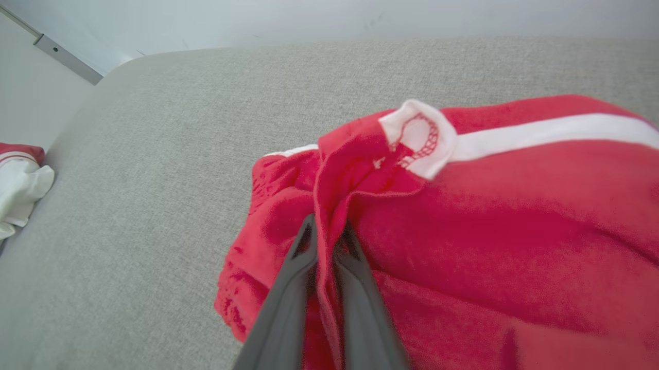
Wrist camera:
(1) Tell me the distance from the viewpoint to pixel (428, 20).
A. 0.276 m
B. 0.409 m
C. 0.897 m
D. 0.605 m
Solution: B. 0.409 m
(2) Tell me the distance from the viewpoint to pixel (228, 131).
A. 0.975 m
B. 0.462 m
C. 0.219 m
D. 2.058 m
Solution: C. 0.219 m
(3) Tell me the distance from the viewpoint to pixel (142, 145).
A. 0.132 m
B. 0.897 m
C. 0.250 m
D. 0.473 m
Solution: C. 0.250 m
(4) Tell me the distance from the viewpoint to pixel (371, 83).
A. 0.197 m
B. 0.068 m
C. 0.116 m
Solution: A. 0.197 m
